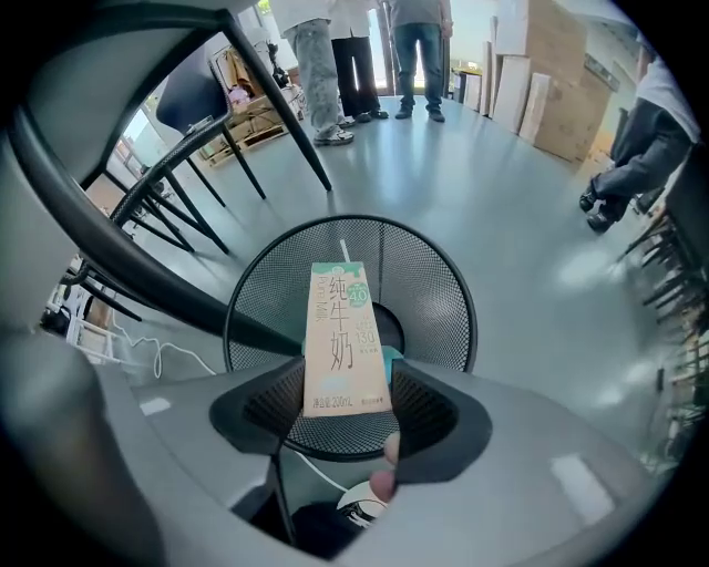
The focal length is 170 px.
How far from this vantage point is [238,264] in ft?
1.811

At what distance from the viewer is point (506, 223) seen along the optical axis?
0.453m

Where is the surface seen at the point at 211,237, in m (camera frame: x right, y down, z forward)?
(-0.547, -0.150, 0.519)

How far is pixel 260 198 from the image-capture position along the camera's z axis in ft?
2.434

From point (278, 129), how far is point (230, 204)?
4.155ft

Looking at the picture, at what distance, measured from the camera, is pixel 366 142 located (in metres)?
0.852

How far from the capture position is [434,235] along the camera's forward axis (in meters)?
0.471

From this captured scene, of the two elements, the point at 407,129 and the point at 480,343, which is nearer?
the point at 480,343

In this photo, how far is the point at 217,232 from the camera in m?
0.685

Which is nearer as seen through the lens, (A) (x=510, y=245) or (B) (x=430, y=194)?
(A) (x=510, y=245)

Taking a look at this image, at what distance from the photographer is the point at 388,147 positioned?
778 mm

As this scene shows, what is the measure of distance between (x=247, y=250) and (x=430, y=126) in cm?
140.6

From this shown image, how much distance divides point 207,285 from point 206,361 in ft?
0.950

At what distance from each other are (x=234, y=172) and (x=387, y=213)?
136.3 centimetres

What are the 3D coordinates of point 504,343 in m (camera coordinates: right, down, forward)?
(0.354, 0.158, 0.303)

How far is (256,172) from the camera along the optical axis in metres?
0.936

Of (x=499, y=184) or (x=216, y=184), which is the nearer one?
(x=499, y=184)
